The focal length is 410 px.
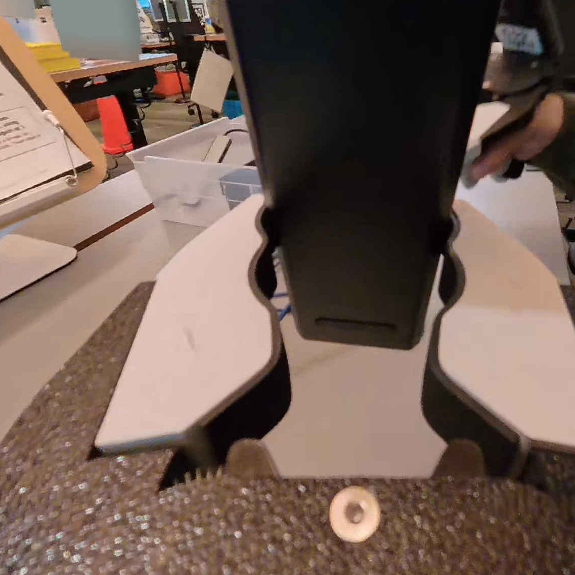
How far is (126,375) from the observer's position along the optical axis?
0.258 feet

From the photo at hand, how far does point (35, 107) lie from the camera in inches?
19.44

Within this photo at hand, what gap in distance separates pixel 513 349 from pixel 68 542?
7.1cm

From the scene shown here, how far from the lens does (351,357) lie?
34.9 cm

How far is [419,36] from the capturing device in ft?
0.213

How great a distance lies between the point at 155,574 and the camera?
5.2cm

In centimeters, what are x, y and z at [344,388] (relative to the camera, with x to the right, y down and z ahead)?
(4.9, 7.6, 32.6)

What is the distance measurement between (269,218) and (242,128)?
2.079 feet

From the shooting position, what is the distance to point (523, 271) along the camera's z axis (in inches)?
3.35

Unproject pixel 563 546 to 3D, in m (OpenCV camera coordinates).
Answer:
(0.032, 0.029, 0.046)

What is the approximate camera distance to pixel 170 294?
0.306ft

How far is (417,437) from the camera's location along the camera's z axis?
281mm

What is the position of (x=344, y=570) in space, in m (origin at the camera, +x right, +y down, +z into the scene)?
(0.007, 0.030, 0.049)

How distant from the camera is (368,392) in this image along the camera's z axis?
31.8cm
